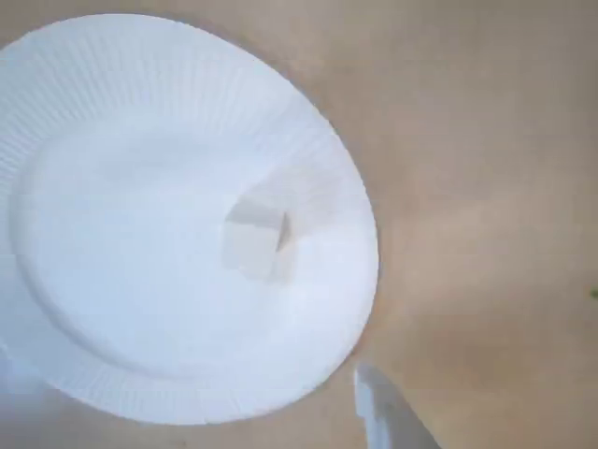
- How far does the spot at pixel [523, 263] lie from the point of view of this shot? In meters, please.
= 0.196
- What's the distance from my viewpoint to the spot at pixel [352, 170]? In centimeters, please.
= 17.5
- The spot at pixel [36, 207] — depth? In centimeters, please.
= 18.1
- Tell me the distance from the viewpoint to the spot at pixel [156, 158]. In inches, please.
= 6.9
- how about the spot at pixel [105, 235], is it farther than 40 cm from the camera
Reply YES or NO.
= NO
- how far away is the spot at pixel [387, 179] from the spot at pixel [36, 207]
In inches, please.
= 5.7
